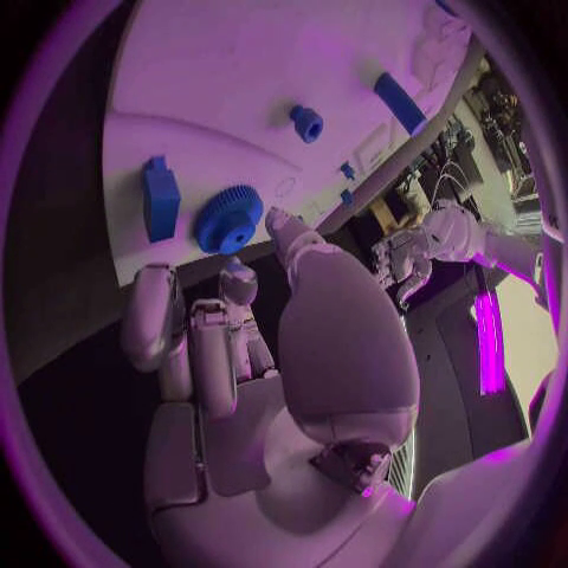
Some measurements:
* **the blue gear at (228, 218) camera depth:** 11.0 cm
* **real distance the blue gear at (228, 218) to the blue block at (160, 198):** 6.3 cm
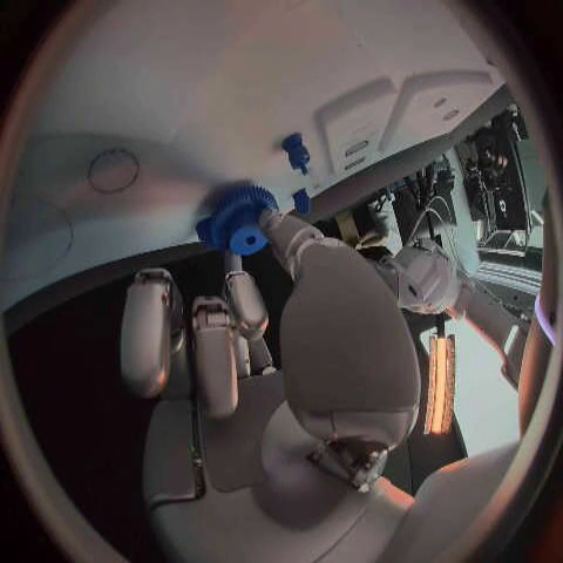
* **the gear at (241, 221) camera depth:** 12.0 cm
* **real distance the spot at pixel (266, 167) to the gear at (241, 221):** 4.0 cm
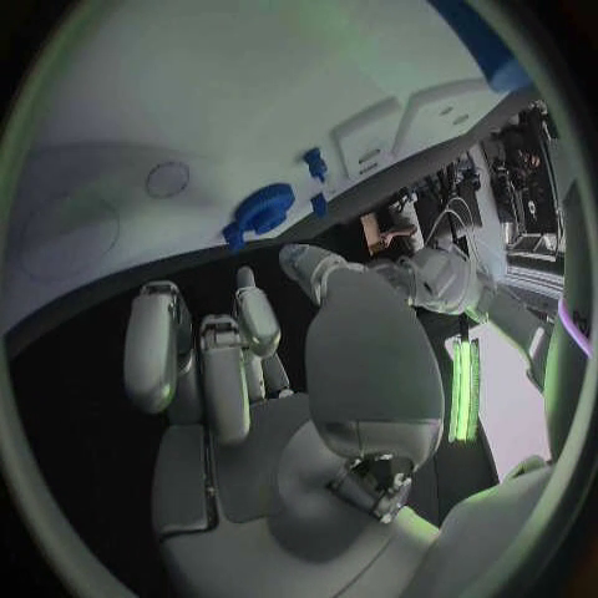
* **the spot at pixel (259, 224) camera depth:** 14.9 cm
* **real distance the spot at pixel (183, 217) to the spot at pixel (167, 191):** 3.4 cm
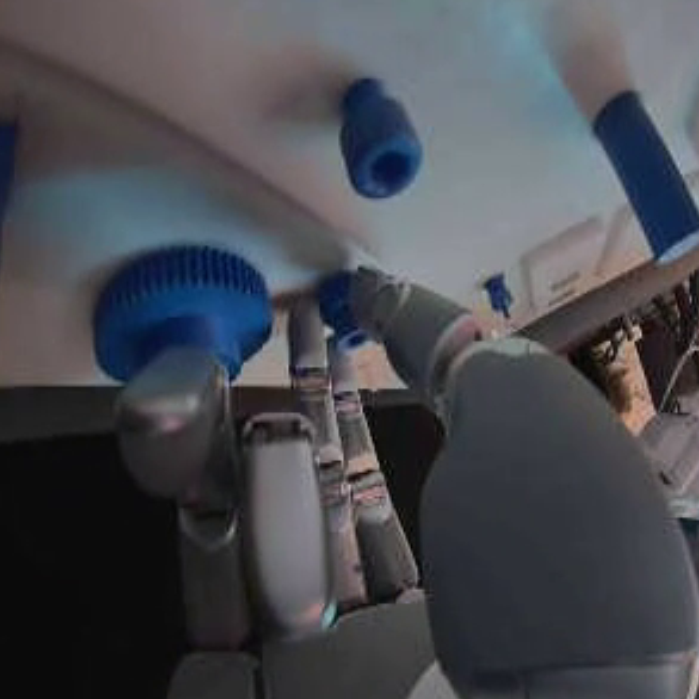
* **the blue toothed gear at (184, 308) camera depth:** 9.4 cm
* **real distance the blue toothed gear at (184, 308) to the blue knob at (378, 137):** 7.0 cm
